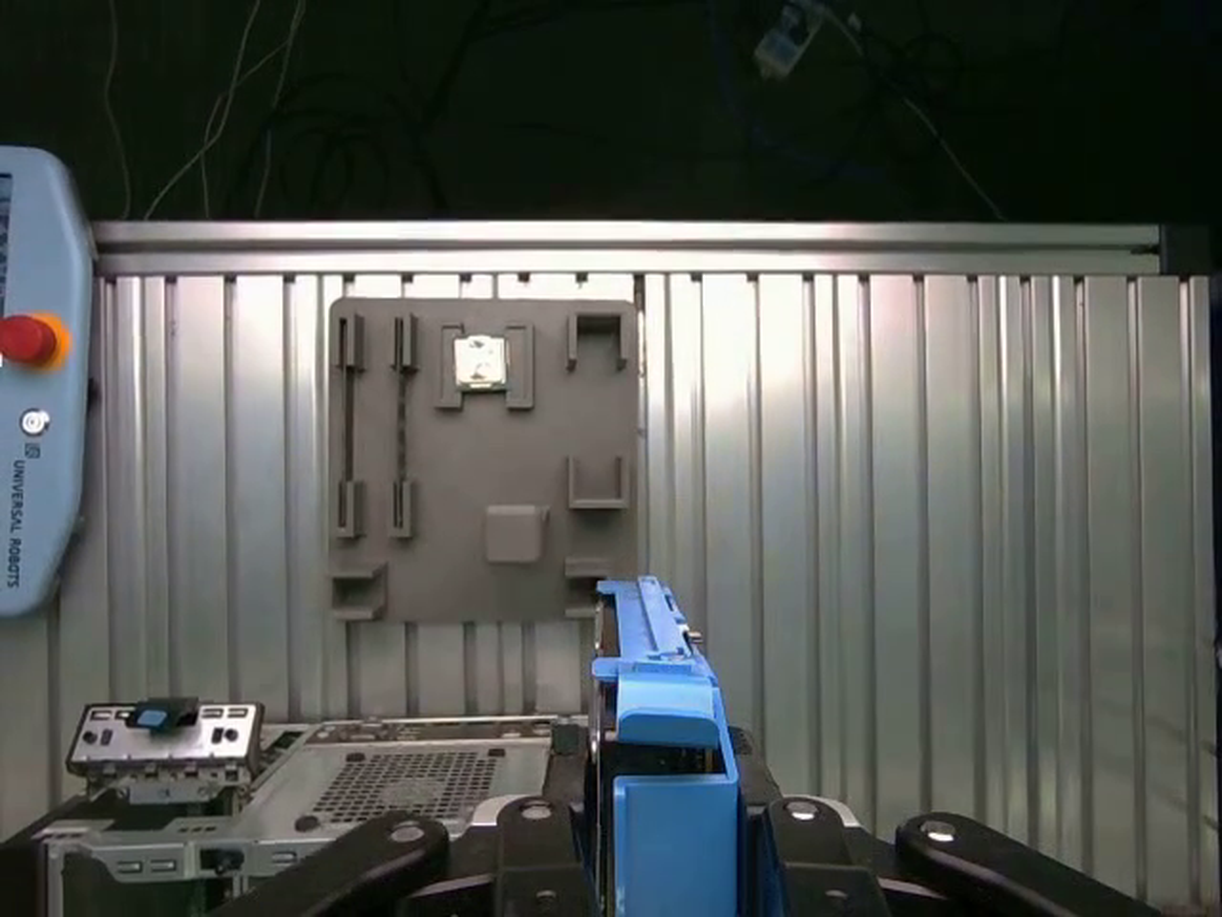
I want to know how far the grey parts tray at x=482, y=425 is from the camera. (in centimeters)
50.8cm, roughly.

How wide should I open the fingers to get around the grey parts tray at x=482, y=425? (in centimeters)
Around 20.1cm across.

